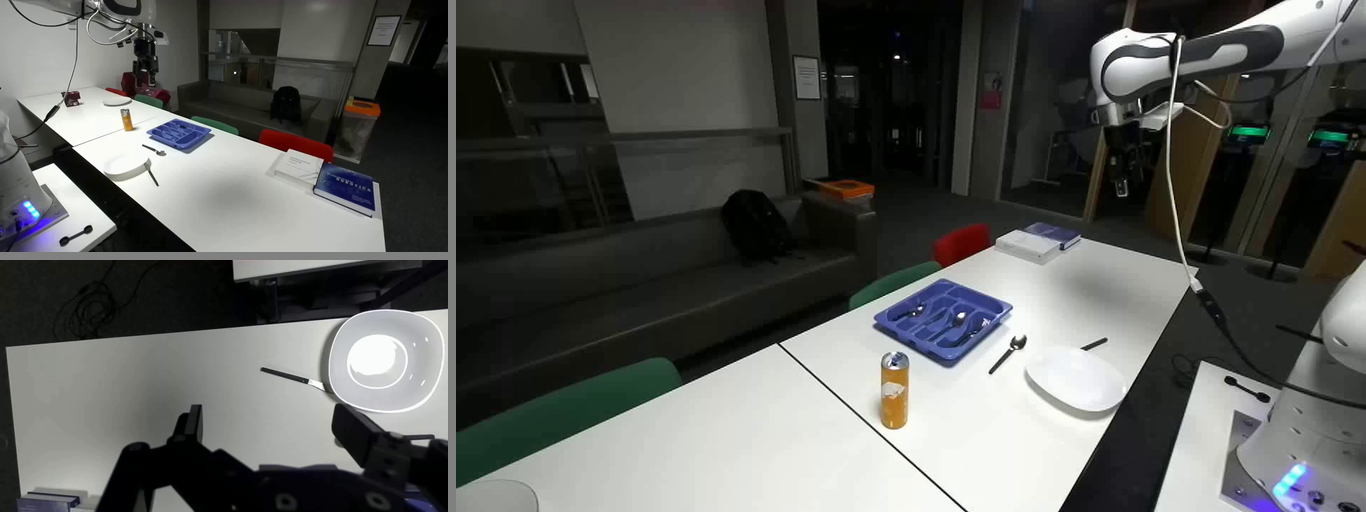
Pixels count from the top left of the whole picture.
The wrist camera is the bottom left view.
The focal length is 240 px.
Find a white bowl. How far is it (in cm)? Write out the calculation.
Location: (419, 364)
Opposite edges: (386, 309), (386, 413)
Size in pixels = 413 - 309 = 104 px
True size: about 21.8 cm
Distance = focal length * true size / size in pixels = 240 * 21.8 / 104 = 50.3 cm
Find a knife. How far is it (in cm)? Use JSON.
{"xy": [293, 377], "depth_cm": 57.7}
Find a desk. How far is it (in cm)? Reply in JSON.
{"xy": [224, 376], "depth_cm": 62.1}
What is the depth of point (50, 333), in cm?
161.5
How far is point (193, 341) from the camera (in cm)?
63.4
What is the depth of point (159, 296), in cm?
141.5
